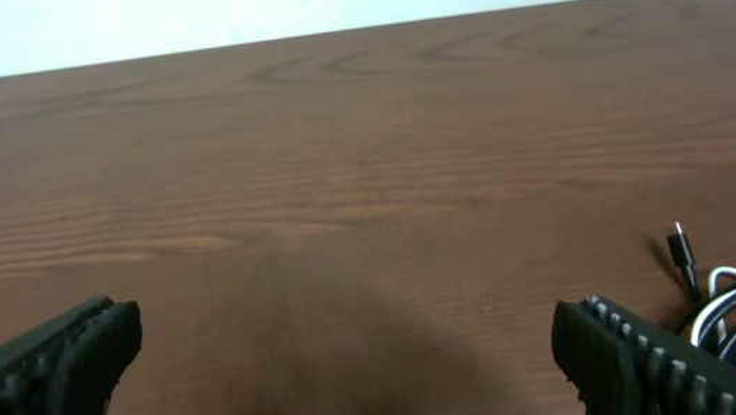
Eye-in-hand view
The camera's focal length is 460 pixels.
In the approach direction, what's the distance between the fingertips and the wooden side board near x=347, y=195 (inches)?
About 9.5 in
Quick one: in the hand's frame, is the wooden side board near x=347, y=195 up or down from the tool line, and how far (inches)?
4.3 in down
